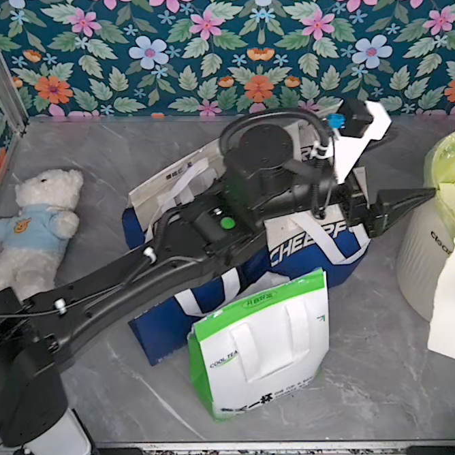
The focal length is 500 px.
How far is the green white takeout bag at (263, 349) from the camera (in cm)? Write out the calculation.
Real size ≈ 20.6 cm
Edge pixels: (197, 376), (329, 322)
Size in the image = √((329 − 197)² + (376 − 322)²) = 143 px
Distance from the camera = focal length × real size / size in the image = 500 × 20.6 / 143 = 72.0 cm
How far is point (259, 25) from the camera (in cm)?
107.5
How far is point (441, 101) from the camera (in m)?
1.225
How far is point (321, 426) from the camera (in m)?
0.805
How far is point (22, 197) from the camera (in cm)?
96.7
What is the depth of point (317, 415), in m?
0.811
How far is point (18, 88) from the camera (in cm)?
120.1
